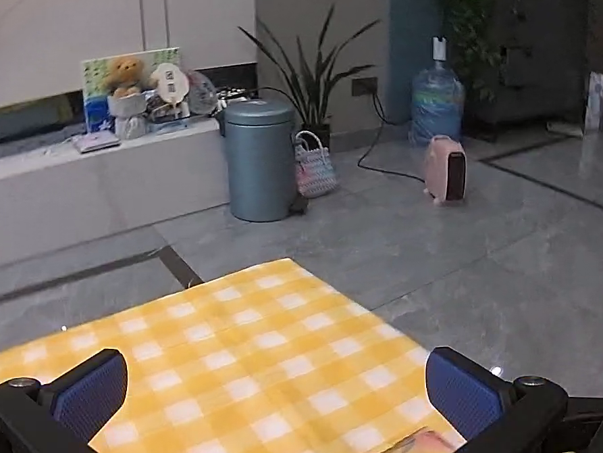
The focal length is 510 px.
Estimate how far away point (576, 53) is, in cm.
297.9
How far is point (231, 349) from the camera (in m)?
0.512
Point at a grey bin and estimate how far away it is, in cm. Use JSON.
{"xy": [260, 128], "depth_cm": 166.8}
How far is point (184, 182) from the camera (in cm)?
182.3
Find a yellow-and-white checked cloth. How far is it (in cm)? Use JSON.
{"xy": [260, 378], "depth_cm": 47.1}
